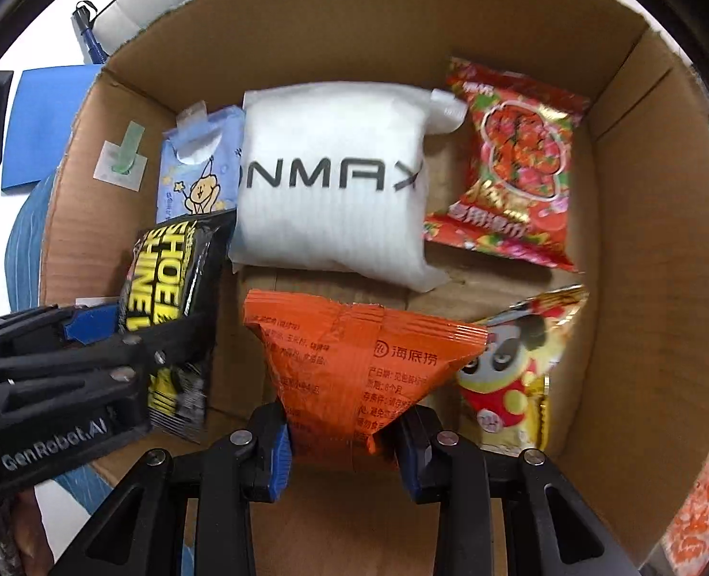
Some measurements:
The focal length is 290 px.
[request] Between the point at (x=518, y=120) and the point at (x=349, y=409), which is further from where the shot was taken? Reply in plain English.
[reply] The point at (x=518, y=120) sits farther back.
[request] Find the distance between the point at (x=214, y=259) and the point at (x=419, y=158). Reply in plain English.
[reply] Somewhere around 104 mm.
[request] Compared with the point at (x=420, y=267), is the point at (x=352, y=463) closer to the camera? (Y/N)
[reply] Y.
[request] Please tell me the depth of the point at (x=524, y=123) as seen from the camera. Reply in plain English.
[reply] Somewhere near 115 mm.
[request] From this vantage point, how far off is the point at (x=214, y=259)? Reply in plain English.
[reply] I'd estimate 130 mm.
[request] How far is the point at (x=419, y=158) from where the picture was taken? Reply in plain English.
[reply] Estimated at 114 mm.
